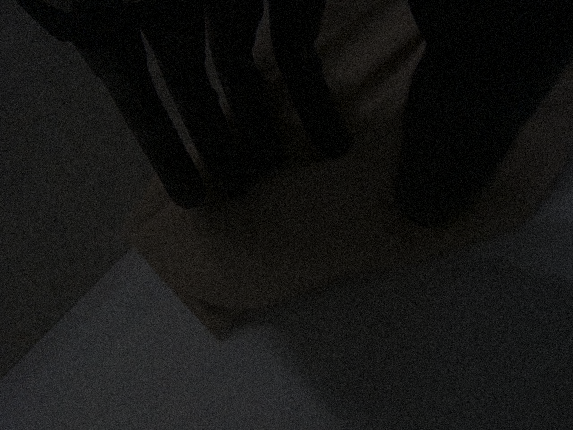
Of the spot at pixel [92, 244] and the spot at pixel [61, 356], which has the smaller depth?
the spot at pixel [61, 356]

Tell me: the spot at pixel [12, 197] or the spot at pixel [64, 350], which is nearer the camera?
the spot at pixel [64, 350]

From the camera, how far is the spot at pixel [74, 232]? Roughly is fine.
approx. 50 cm

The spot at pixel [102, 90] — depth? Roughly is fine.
approx. 50 cm

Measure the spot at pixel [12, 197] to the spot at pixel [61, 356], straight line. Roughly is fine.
approx. 26 cm

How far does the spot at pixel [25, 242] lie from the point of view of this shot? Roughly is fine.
approx. 48 cm

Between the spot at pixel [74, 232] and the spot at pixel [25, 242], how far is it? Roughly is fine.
approx. 6 cm

